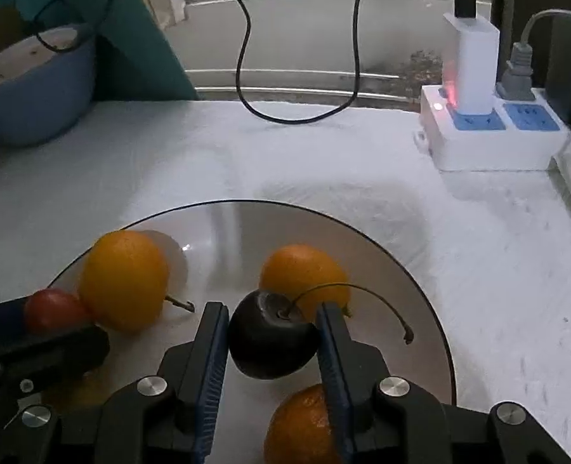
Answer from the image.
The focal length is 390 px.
**Question:** Taking depth into account, what's the distance between point (x=316, y=186) and point (x=273, y=198) in m?
**Answer:** 0.027

**Question:** how far away is point (x=369, y=247) from point (x=221, y=348)
I need it in m.
**Answer:** 0.077

**Question:** Kindly provide the distance between point (x=51, y=61) and point (x=202, y=134). I need it in m.
**Answer:** 0.145

**Question:** From the camera, how far is point (x=316, y=186) in m?
**Answer:** 0.230

**Question:** I need to know which of point (x=221, y=348) and point (x=51, y=61) is farther from the camera.
**Answer:** point (x=51, y=61)

**Question:** Distance from camera to point (x=273, y=198): does it exceed 0.1 m? Yes or no?
**Answer:** yes

